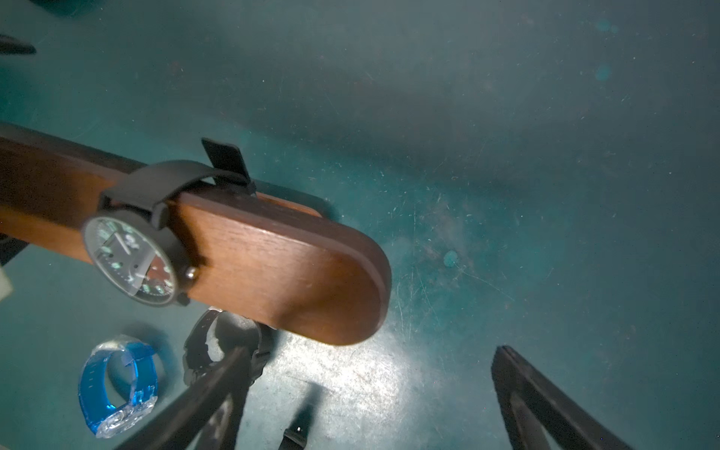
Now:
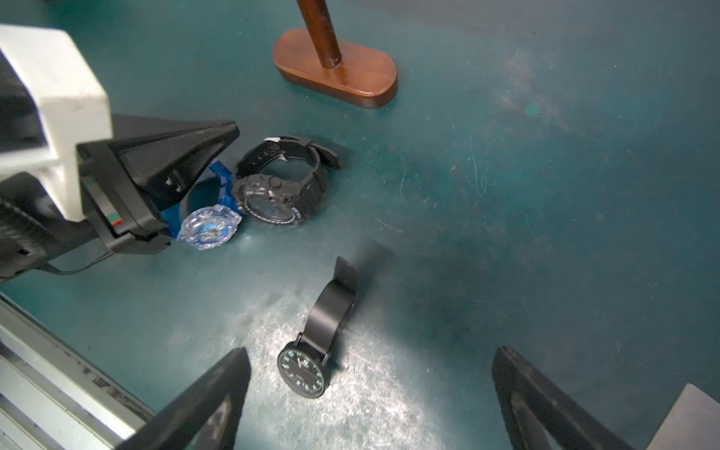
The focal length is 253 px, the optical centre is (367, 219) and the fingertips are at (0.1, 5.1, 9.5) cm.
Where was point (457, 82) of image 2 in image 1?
[385, 229]
